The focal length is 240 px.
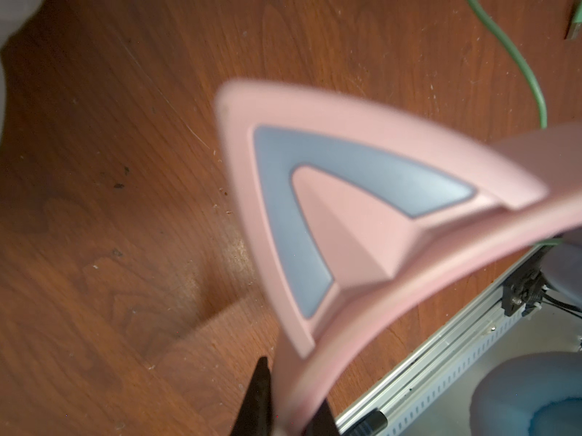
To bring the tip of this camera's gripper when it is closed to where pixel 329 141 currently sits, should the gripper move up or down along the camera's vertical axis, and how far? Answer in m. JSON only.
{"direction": "up", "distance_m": 0.067}

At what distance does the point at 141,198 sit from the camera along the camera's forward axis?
0.419 ft

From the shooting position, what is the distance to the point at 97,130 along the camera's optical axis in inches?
4.42

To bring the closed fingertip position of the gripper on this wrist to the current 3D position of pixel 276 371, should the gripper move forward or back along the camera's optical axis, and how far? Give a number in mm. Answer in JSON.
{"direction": "back", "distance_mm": 18}

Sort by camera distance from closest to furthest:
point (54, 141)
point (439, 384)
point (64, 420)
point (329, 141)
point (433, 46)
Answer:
point (329, 141) → point (54, 141) → point (64, 420) → point (433, 46) → point (439, 384)

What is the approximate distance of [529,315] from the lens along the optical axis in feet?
1.447

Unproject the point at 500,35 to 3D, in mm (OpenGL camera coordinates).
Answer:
(176, 143, -215)

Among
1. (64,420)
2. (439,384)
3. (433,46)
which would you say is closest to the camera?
(64,420)

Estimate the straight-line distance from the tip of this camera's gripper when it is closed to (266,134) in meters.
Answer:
0.081

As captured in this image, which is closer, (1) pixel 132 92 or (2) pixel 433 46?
(1) pixel 132 92

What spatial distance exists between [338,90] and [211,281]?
0.141 m

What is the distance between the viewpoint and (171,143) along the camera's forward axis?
12.7 centimetres

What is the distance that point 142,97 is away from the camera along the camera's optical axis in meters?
0.117

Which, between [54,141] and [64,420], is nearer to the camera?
[54,141]

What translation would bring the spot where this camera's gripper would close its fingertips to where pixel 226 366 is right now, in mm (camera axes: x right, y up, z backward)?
(-46, -52, -89)

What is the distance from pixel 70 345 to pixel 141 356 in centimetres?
3.7

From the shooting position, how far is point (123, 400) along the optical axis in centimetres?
15.3

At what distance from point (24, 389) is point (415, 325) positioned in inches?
13.11

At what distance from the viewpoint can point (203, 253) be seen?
0.150 meters

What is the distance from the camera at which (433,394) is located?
0.350 metres

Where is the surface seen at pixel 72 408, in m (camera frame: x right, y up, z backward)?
(-0.130, -0.106, -0.141)

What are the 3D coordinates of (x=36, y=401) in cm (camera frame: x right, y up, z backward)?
(-14.2, -9.6, -13.1)

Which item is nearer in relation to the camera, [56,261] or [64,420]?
[56,261]

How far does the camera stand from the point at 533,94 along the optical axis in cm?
26.1

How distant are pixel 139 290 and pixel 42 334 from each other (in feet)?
0.158

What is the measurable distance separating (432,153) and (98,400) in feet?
0.693

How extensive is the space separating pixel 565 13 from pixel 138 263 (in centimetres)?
41.8
